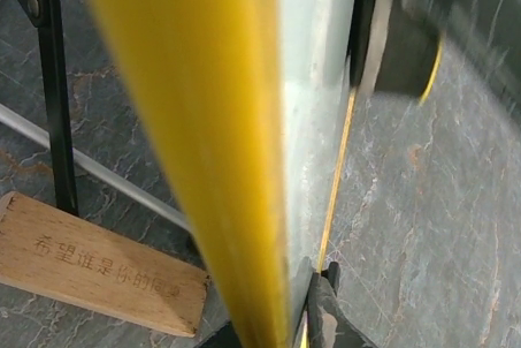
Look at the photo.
Q1. How far away from the viewer does the wooden block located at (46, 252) sit? No need to be exact.
A1. 15 centimetres

Q2. Looking down from my wrist, is the wooden block off to my left? Reply YES or NO.
A2. YES

